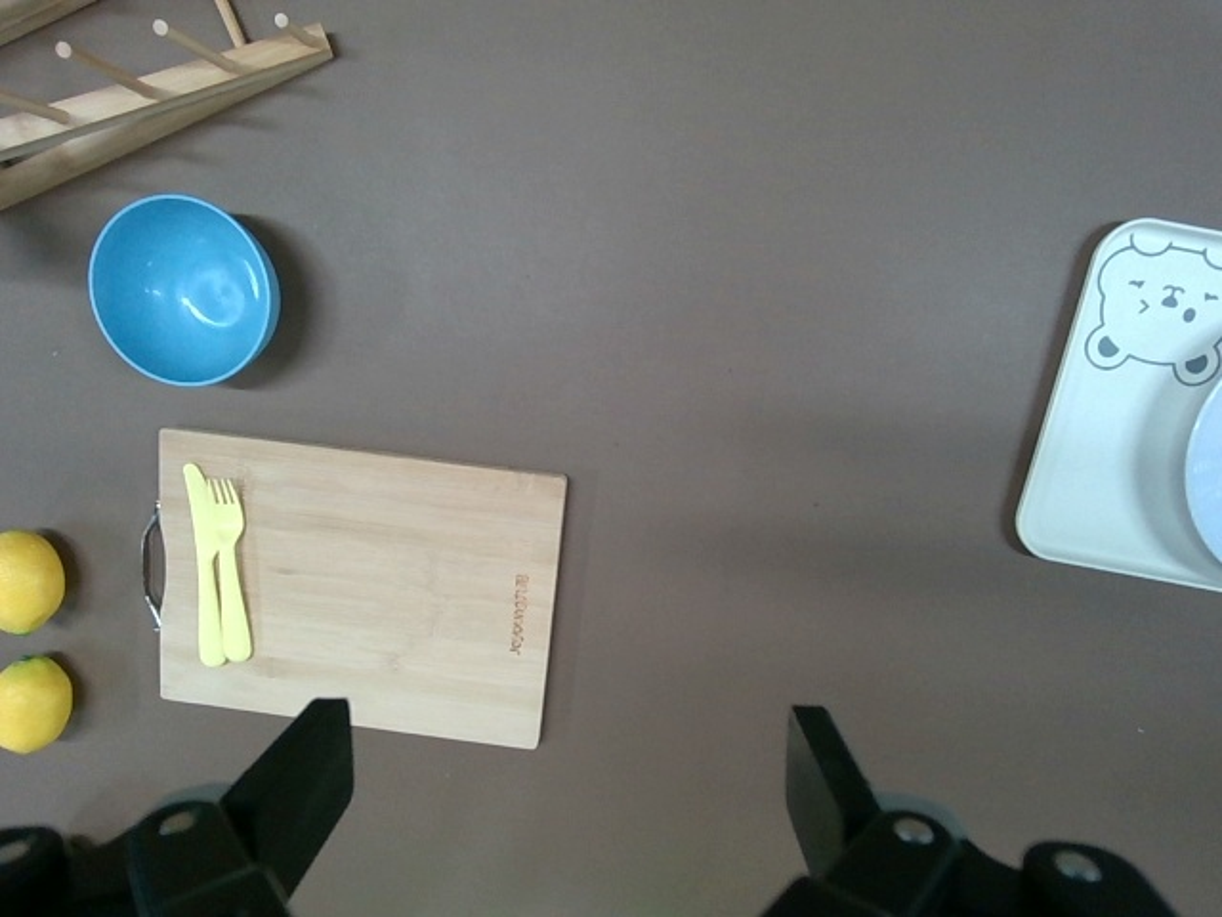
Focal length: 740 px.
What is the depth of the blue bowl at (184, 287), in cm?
55.2
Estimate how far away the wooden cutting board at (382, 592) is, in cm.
62.0
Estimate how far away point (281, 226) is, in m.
0.57
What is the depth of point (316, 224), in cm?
57.0
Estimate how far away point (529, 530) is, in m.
0.59
